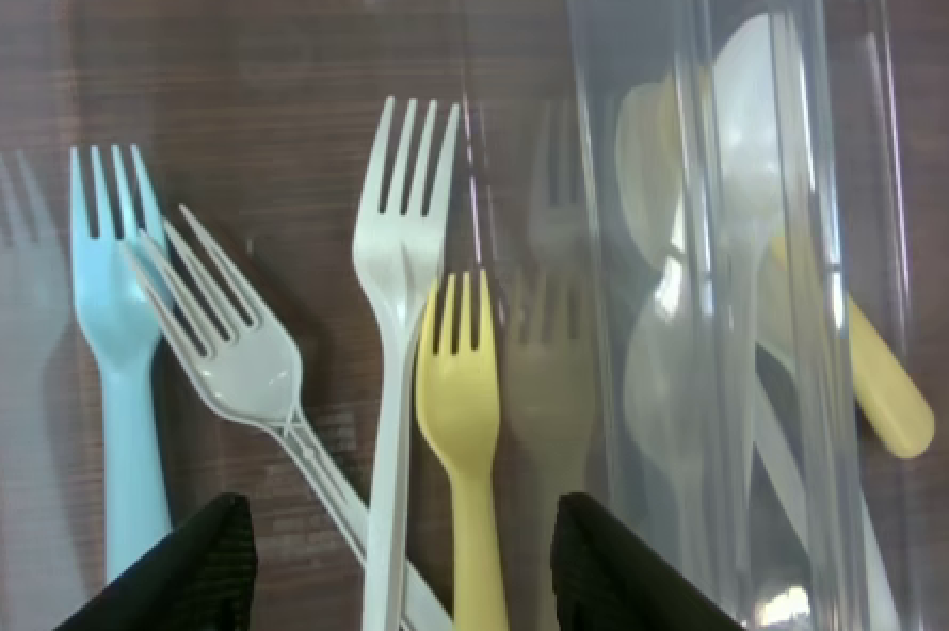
Seen from the wrist camera, the blue fork seen at column 118, row 322 is offset from the fingertips by 7.6 cm to the left.
Taken left-right from the claw, the yellow fork seen at column 455, row 374 is located 1.3 cm to the right.
For the fingertips to be even with the blue fork seen at column 118, row 322, the arm must advance 8.7 cm.
The fingertips would draw level with the yellow fork seen at column 455, row 374 after a forward move of 9.8 cm.
